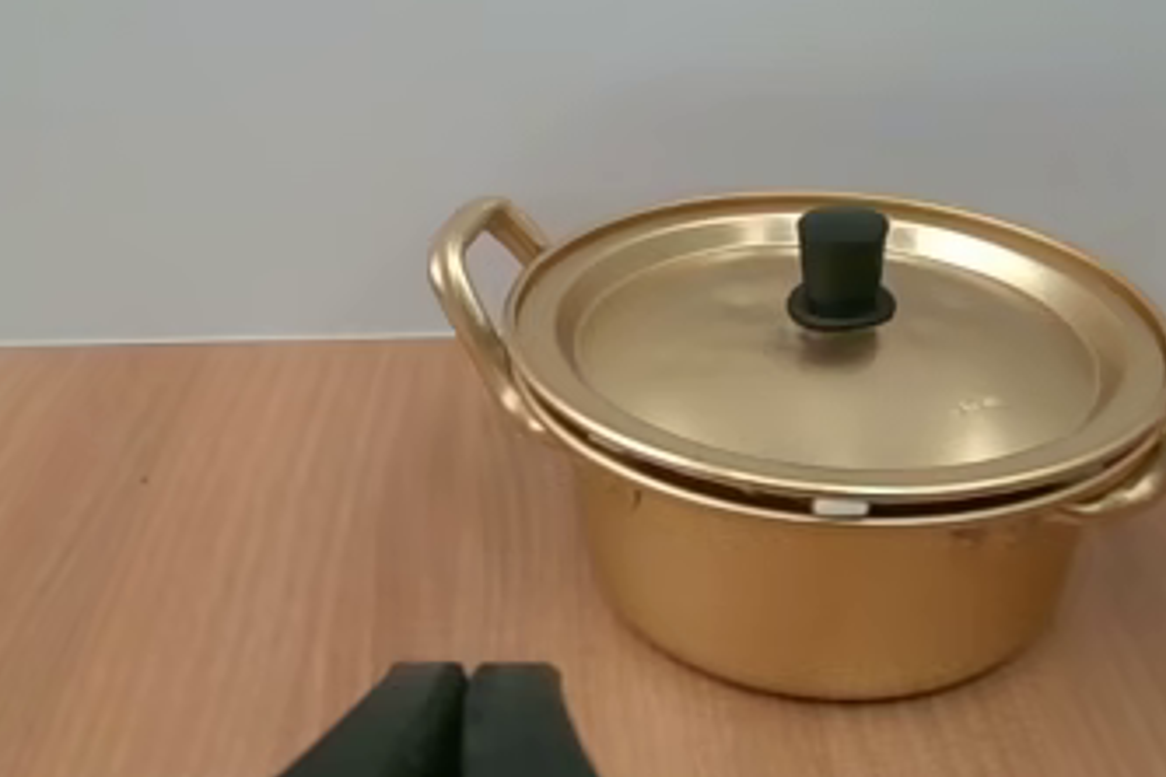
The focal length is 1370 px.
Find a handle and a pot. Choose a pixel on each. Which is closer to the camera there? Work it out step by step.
Handle: at (530, 243), depth ≈ 39.2 cm
Pot: at (849, 418), depth ≈ 30.9 cm
Comparison: 30.9 < 39.2
Answer: pot
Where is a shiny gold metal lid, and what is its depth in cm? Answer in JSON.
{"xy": [863, 348], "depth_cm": 33.5}
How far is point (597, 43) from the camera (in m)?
0.454
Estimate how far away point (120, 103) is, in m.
0.460
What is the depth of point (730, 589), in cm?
31.7
